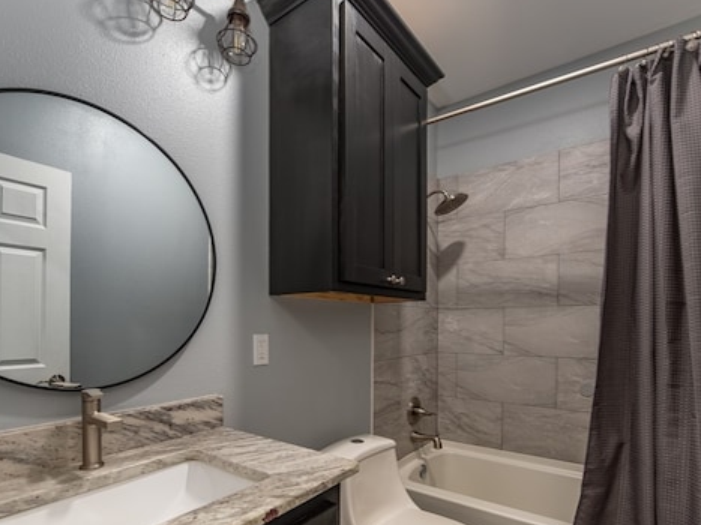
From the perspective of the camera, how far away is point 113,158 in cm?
103

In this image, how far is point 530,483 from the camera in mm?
2037

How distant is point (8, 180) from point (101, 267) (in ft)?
0.87

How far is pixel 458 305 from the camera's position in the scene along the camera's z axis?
2485mm

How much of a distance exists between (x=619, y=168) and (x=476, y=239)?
2.99 feet

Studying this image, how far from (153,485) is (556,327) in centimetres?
204

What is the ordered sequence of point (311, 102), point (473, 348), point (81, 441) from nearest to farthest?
point (81, 441) < point (311, 102) < point (473, 348)

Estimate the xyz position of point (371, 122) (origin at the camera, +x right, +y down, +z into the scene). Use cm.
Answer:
(7, -48, 137)

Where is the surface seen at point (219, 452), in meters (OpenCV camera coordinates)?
(-0.33, 0.48, 0.97)

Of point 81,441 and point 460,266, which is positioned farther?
point 460,266

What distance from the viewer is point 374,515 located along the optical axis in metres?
1.52

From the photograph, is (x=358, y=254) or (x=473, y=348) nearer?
(x=358, y=254)

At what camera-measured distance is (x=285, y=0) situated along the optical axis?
1.36 metres

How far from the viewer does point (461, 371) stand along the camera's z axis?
8.00ft

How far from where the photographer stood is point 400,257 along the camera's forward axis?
151 centimetres

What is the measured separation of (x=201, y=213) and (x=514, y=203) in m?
1.83

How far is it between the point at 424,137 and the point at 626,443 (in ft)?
4.78

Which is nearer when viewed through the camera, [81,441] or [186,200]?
[81,441]

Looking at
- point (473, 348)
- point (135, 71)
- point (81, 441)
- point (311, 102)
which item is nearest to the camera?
point (81, 441)

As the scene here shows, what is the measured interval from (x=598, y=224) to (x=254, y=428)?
6.42 ft

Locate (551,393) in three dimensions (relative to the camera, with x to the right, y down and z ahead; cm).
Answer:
(110, 72, 214)

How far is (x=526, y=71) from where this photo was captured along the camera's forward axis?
2348 mm

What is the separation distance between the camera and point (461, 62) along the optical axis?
2.26 metres
